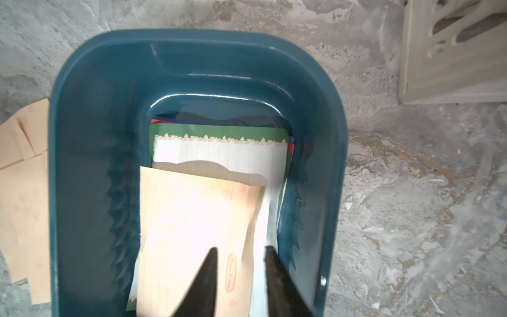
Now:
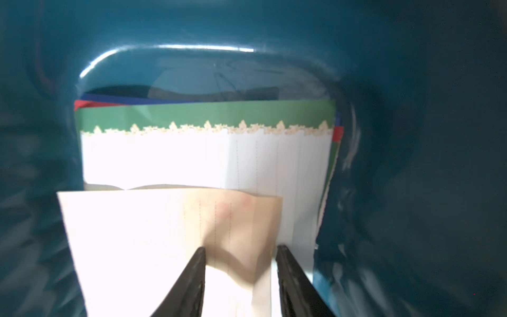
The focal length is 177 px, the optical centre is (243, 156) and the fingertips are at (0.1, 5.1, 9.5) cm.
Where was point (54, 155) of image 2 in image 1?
[127, 149]
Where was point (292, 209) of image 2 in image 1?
[268, 190]
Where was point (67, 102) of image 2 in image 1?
[142, 120]
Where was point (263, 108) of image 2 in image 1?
[253, 130]
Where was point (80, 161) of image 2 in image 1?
[149, 152]
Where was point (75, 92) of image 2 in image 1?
[147, 115]
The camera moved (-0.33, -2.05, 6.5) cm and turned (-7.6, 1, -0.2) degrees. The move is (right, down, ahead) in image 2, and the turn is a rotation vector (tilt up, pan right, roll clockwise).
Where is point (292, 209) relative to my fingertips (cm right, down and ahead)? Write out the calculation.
In image 1: (268, 190)
Lens distortion: small
Corrected for the turn = (268, 190) rotated by (7.6, -1, 0.2) degrees = (264, 166)
Disparity in y = 166 - 209 = -43 px
Pixels from centre = 166 - 156 = 10 px
Depth = (focal length * move down - pixels from centre * move ahead) / disparity = (177 * (-2.05) - 10 * 6.5) / (-43) = (-362.85 - 65) / (-43) = -427.85 / (-43) = 10.0 cm
Right of the camera: about 2.8 cm
Down from the camera: about 2.8 cm
From the fingertips = (right, down, depth) - fingertips = (2.8, 2.8, 10.0) - (0.1, 5.1, 9.5) = (2.7, -2.3, 0.5) cm
Would the fingertips close on that exact spot? no
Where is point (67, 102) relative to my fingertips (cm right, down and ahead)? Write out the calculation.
In image 1: (142, 120)
Lens distortion: small
Corrected for the turn = (142, 120) rotated by (7.6, -1, 0.2) degrees = (134, 94)
Disparity in x = 134 - 67 = 67 px
Pixels from centre = 134 - 243 = -109 px
Depth = (focal length * move right - pixels from centre * move ahead) / disparity = (177 * (-0.33) - (-109) * 6.5) / 67 = (-58.41 - (-708.5)) / 67 = 650.09 / 67 = 9.7 cm
Right of the camera: about -9.6 cm
Down from the camera: about -2.8 cm
From the fingertips = (right, down, depth) - fingertips = (-9.6, -2.8, 9.7) - (0.1, 5.1, 9.5) = (-9.7, -7.9, 0.2) cm
Would the fingertips close on that exact spot? no
